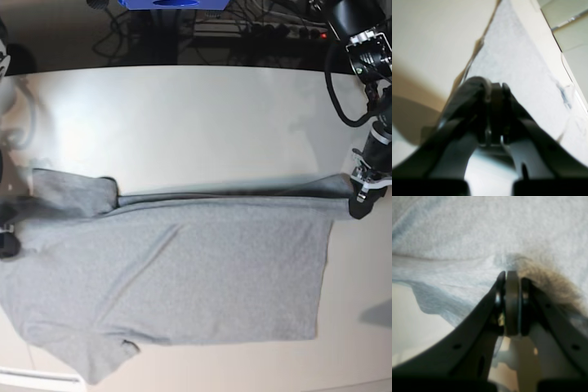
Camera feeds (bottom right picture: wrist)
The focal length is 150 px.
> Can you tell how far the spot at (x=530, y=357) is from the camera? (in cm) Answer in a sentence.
The camera sees the spot at (x=530, y=357) at a depth of 19.1 cm.
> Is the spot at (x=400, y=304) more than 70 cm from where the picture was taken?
no
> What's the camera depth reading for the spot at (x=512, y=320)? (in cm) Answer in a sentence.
In this image, the depth of the spot at (x=512, y=320) is roughly 9.0 cm.
